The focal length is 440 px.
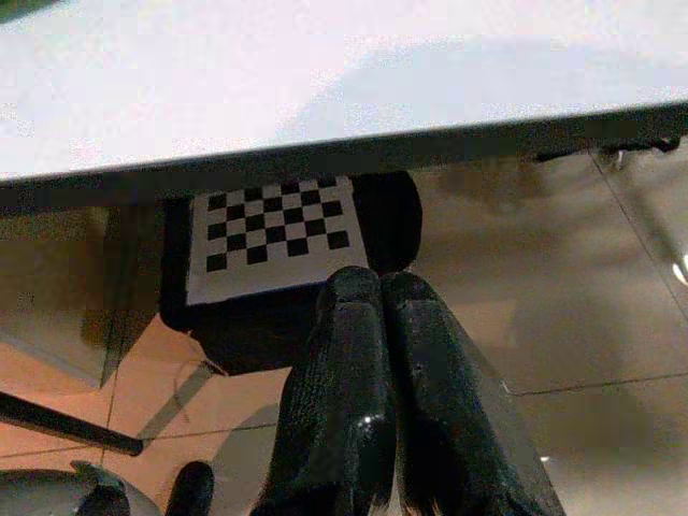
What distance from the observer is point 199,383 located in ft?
2.625

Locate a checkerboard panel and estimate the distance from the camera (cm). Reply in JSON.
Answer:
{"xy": [274, 235], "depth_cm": 66.6}

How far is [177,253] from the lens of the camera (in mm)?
672

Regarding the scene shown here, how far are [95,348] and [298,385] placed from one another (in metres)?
0.900

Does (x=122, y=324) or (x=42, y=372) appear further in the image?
(x=122, y=324)

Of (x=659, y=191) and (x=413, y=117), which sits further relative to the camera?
(x=659, y=191)

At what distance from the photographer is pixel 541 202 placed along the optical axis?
94.8 centimetres

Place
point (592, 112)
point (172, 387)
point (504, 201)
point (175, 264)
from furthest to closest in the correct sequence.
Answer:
point (504, 201) → point (172, 387) → point (175, 264) → point (592, 112)

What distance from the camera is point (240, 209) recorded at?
706mm

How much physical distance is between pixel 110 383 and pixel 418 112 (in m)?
0.881

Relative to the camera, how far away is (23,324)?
0.645 meters

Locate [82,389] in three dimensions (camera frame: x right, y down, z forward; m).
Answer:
(-0.483, 0.260, 0.802)

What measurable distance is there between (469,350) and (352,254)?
0.561m

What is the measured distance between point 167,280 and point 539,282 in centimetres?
69.2

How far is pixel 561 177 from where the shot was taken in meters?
0.978

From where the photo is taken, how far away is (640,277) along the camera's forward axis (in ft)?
2.758

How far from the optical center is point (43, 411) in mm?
537

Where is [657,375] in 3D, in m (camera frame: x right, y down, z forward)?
(0.557, 0.219, 0.743)
